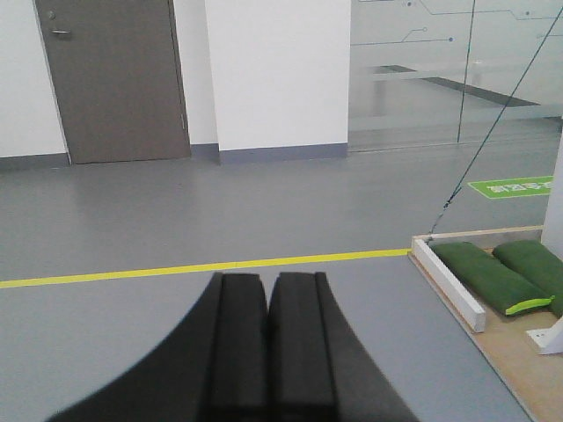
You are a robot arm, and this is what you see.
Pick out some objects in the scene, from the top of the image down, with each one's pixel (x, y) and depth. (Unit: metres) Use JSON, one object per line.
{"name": "brown door", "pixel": [113, 64], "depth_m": 3.105}
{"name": "dark green cushion", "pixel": [530, 258], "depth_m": 1.628}
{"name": "dark green cushion", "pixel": [504, 289], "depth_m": 1.463}

